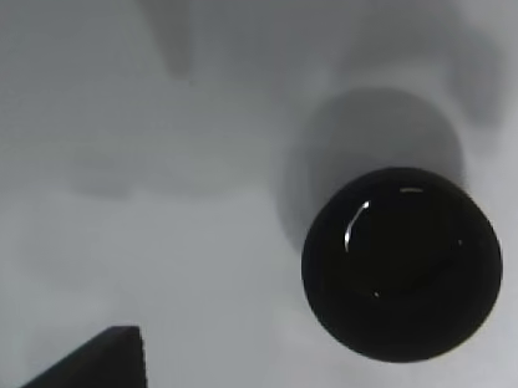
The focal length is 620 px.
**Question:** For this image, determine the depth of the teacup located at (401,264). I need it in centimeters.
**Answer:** 17.4

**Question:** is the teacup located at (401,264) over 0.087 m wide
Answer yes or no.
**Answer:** no

